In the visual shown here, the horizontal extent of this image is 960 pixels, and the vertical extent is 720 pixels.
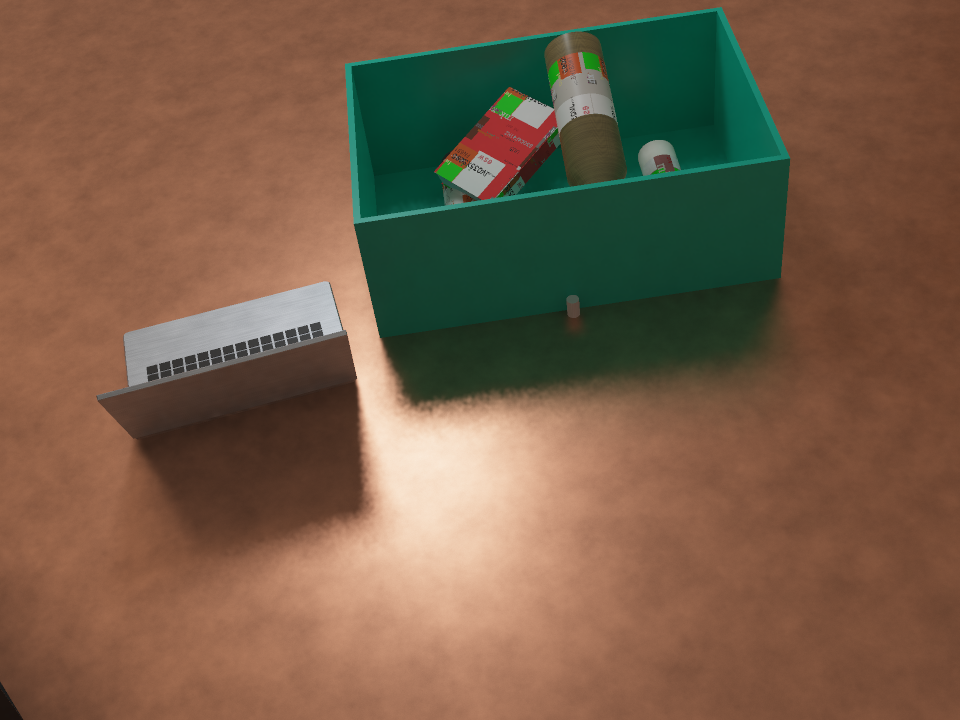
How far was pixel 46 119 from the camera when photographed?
242.4 cm

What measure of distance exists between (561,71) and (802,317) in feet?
1.665

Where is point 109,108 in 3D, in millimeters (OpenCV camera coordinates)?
(-694, -471, 2427)

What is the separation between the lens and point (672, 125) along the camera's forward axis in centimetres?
217.9

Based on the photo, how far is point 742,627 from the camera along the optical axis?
151.4cm

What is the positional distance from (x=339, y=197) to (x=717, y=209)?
0.671 m

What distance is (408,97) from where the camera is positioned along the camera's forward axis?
2087mm

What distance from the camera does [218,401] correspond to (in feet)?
5.806

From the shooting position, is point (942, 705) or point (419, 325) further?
point (419, 325)

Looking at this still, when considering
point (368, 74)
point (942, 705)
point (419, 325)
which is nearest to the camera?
point (942, 705)

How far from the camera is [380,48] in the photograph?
2471 millimetres

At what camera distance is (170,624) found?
160.3cm

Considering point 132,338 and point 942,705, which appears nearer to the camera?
point 942,705

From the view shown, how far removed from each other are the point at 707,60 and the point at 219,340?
2.947 ft

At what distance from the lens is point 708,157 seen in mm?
2128

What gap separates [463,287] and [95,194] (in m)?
0.768

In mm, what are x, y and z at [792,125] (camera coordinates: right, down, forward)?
(523, -393, 2168)

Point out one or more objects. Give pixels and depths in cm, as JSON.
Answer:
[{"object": "laptop", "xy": [234, 376], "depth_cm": 169.0}, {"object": "bottle", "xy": [584, 110], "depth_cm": 188.3}]
